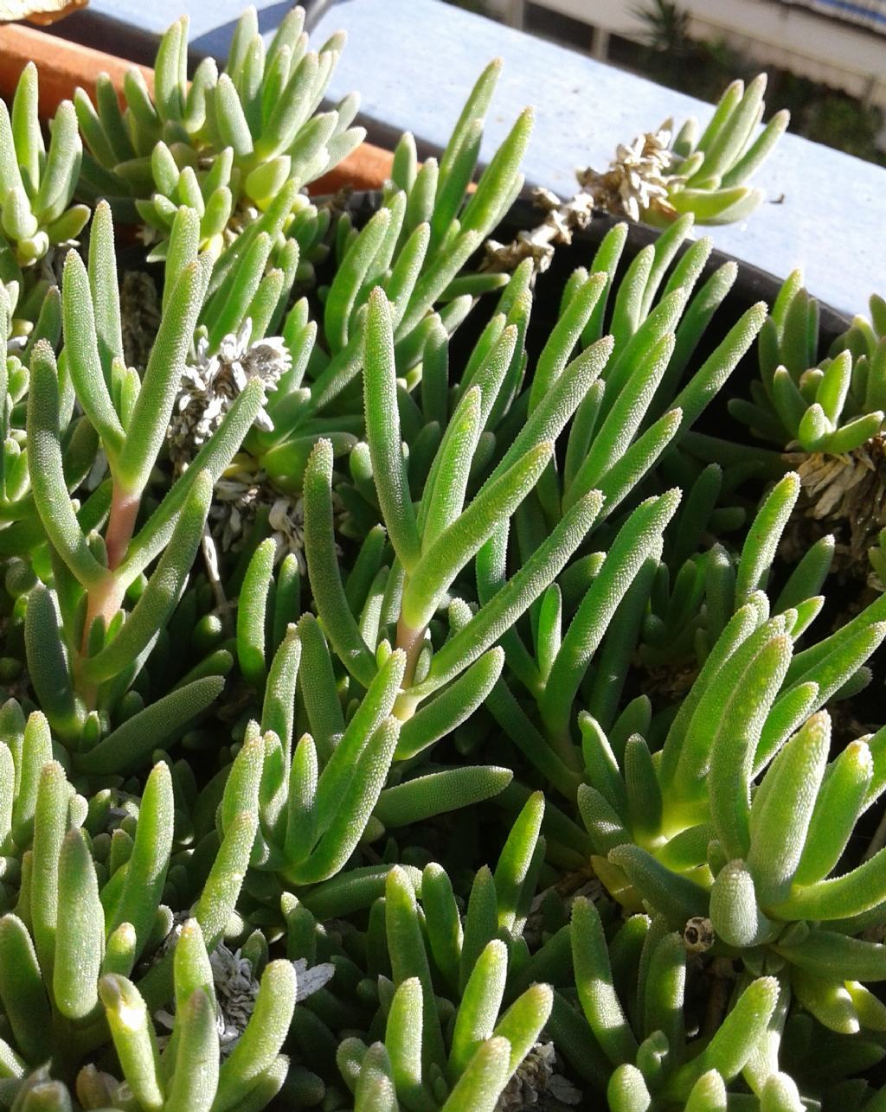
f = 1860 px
the branching succulent stem @ (120, 525) depth estimate = 25.6cm.
3D dist the dried flower head @ (221, 386) to the succulent plant @ (217, 132) = 6.3cm.
the dried flower head @ (221, 386) vs the withered white flower @ (244, 990) closest = The withered white flower.
